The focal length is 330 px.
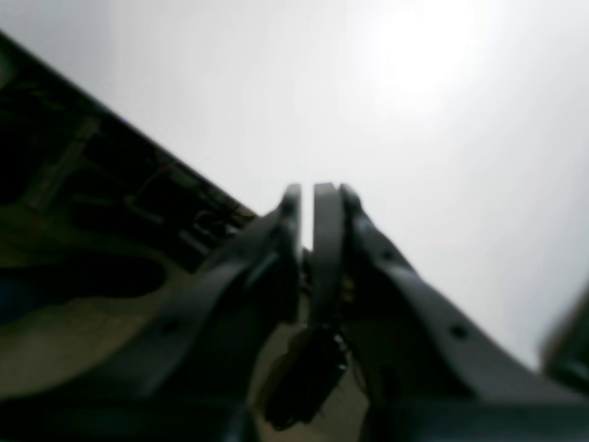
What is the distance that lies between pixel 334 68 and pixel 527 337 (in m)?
0.172

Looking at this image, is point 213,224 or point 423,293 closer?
point 423,293

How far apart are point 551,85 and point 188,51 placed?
0.182 meters

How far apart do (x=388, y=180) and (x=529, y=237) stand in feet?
0.265

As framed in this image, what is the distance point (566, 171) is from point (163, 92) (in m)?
0.207

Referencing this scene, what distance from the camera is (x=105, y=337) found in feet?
2.937

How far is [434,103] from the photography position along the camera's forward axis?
163 millimetres

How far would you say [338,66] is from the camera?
0.535 ft

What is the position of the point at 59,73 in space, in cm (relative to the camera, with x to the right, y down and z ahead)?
(-11.1, -7.0, 16.4)

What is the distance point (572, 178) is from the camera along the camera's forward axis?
0.539 feet

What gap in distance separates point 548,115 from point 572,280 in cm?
8.7

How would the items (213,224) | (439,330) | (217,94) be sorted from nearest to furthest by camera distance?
(439,330) → (217,94) → (213,224)

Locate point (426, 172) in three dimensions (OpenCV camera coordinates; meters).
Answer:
(0.067, -0.024, 0.165)

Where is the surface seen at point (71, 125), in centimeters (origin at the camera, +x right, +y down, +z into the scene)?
(-55.0, -23.6, 85.4)

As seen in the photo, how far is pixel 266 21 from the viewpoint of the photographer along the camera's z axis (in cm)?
16.2

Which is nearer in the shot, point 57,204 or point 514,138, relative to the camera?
point 514,138

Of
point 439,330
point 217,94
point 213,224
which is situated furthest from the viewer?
point 213,224

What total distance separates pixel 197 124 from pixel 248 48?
0.044 metres

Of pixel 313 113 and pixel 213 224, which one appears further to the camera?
pixel 213 224

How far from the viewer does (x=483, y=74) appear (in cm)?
16.2

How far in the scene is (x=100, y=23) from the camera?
0.162 meters

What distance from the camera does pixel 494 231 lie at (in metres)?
0.166

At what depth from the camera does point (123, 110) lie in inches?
6.43
